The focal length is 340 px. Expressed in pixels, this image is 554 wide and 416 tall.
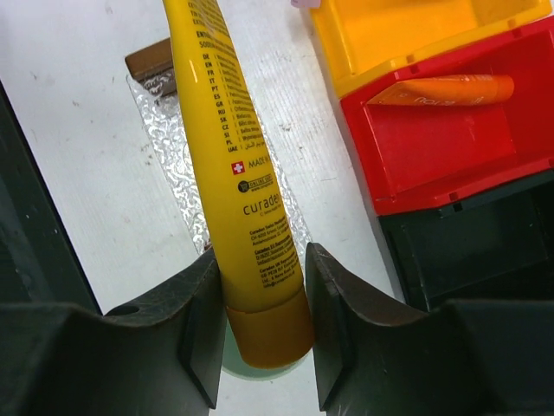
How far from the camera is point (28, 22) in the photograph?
0.359m

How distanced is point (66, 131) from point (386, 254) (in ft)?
1.223

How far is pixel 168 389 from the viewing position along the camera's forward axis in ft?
0.213

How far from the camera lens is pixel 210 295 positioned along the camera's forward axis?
9.7 cm

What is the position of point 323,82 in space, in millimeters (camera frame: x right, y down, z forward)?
(51, -131, 359)

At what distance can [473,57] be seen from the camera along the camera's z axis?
11.15 inches

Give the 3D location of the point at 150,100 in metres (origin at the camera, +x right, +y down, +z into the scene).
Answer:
(-0.133, -0.112, 0.361)

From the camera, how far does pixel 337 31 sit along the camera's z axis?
12.39 inches

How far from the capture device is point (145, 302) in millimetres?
81

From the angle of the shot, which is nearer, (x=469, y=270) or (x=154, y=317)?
(x=154, y=317)

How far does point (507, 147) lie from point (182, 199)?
35.2 cm

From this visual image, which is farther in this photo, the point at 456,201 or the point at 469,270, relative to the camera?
the point at 469,270

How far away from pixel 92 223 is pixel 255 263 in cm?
32.9

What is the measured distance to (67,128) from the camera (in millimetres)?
366

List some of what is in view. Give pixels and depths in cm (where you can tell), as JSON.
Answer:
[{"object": "orange toothpaste", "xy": [450, 89], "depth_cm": 30.3}, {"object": "yellow toothpaste", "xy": [234, 173], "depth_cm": 10.4}, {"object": "clear bumpy tray", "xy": [164, 147]}]

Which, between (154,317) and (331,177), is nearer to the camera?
(154,317)

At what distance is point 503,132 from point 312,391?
1.152ft

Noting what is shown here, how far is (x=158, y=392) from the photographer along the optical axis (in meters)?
0.062
